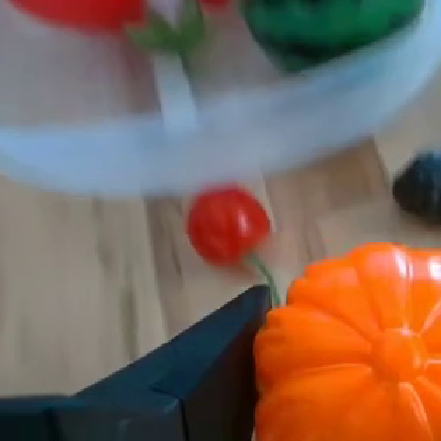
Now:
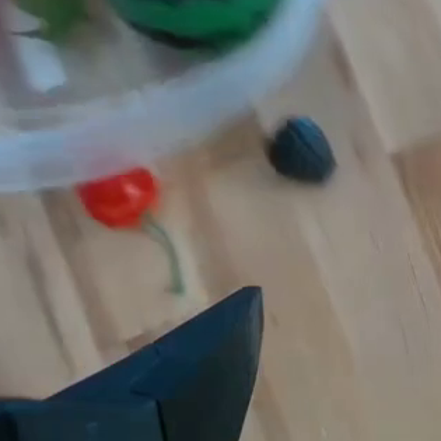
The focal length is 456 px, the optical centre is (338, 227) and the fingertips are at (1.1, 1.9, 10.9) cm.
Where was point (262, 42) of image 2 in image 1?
[395, 47]
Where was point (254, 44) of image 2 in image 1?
[387, 47]
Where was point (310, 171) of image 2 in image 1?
out of view
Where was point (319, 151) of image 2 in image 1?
out of view
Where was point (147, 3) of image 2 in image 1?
[284, 8]
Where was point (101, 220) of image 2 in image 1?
[202, 252]
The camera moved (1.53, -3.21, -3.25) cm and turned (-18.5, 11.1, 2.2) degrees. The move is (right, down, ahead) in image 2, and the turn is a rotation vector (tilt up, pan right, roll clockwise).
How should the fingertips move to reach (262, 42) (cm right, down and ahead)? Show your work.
Match in image 1: (395, 47)
Lens distortion: small
Without the rotation = (395, 47) rotated by (18.5, -11.1, -2.2) degrees = (296, -156)
Parallax in y = -156 - 42 = -198 px
Pixels from centre = -156 - 227 = -383 px
Depth = (focal length * move down - pixels from centre * move ahead) / parallax = (456 * (-3.21) - (-383) * (-3.25)) / (-198) = (-1463.76 - 1244.75) / (-198) = -2708.51 / (-198) = 13.7 cm
Right of the camera = (x - centre x) * depth / focal length = (262 - 338) * 13.7 / 456 = -2.3 cm
Down from the camera = (y - centre y) * depth / focal length = (42 - 227) * 13.7 / 456 = -5.6 cm
Offset = (right, down, depth) - fingertips = (-2.3, -5.6, 13.7) - (1.1, 1.9, 10.9) = (-3.4, -7.5, 2.8) cm
Between the fingers? no
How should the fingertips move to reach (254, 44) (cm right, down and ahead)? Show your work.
Match in image 1: (387, 47)
Lens distortion: small
Without the rotation = (387, 47) rotated by (18.5, -11.1, -2.2) degrees = (287, -157)
Parallax in y = -157 - 44 = -201 px
Pixels from centre = -157 - 227 = -384 px
Depth = (focal length * move down - pixels from centre * move ahead) / parallax = (456 * (-3.21) - (-384) * (-3.25)) / (-201) = (-1463.76 - 1248) / (-201) = -2711.76 / (-201) = 13.5 cm
Right of the camera = (x - centre x) * depth / focal length = (254 - 338) * 13.5 / 456 = -2.5 cm
Down from the camera = (y - centre y) * depth / focal length = (44 - 227) * 13.5 / 456 = -5.4 cm
Offset = (right, down, depth) - fingertips = (-2.5, -5.4, 13.5) - (1.1, 1.9, 10.9) = (-3.6, -7.3, 2.6) cm
Between the fingers? no
